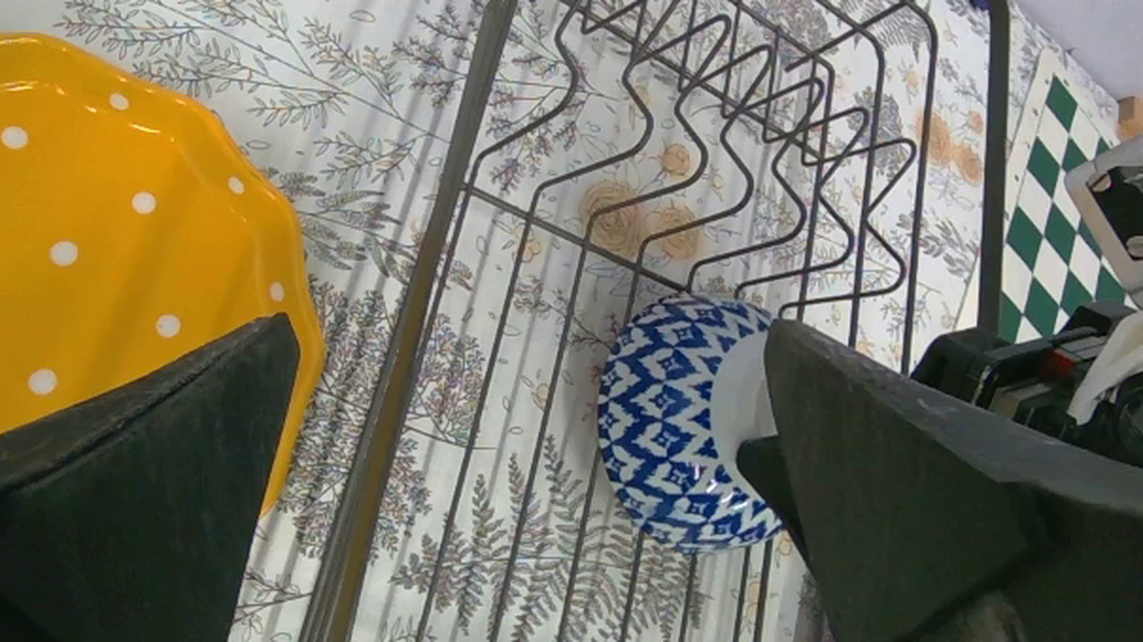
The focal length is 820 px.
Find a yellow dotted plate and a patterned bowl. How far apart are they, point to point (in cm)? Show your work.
Yellow dotted plate: at (10, 225), depth: about 26.2 cm
Patterned bowl: at (682, 401), depth: about 32.3 cm
Difference in the image plane: about 23.9 cm
Depth difference = 32.3 - 26.2 = 6.1 cm
Distance = sqrt(difference in the image plane^2 + depth difference^2) = sqrt(23.9^2 + 6.1^2) = 24.7 cm
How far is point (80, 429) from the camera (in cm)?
9.1
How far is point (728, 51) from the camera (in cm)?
46.7
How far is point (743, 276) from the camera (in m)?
0.44
